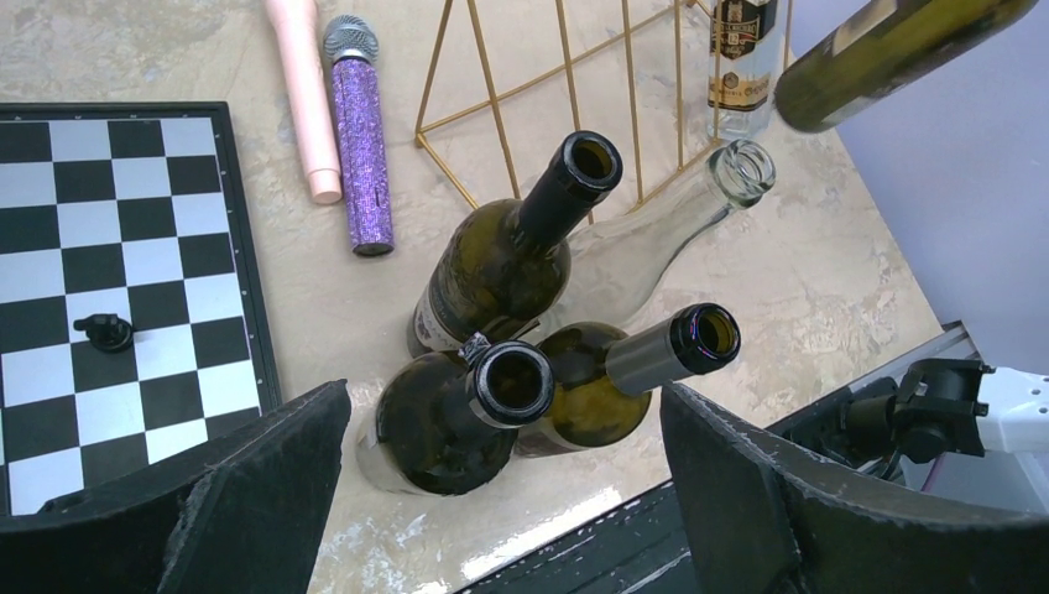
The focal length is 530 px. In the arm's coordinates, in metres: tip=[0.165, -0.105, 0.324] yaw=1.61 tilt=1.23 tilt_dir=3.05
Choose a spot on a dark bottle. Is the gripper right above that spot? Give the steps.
Dark bottle: pixel (410, 460)
Where the gripper would land: (471, 409)
Gap right in the image ≈ -0.006 m
Gap up in the image ≈ -0.011 m
Image right, in the arm's axes = (cos(yaw), sin(yaw)) = (cos(1.61), sin(1.61)) = (-0.039, 0.999)
Image up, in the arm's axes = (-sin(yaw), cos(yaw)) = (-0.999, -0.039)
Move = gap right · image right + gap up · image up = -0.006 · (-0.039, 0.999) + (-0.011) · (-0.999, -0.039) = (0.011, -0.006) m
Goal = tip + move = (0.165, -0.105) + (0.011, -0.006) = (0.176, -0.111) m
Length of the move = √(0.011² + (-0.006)²) = 0.013 m
Lined up (within 0.02 m)? 0.013 < 0.02, so yes
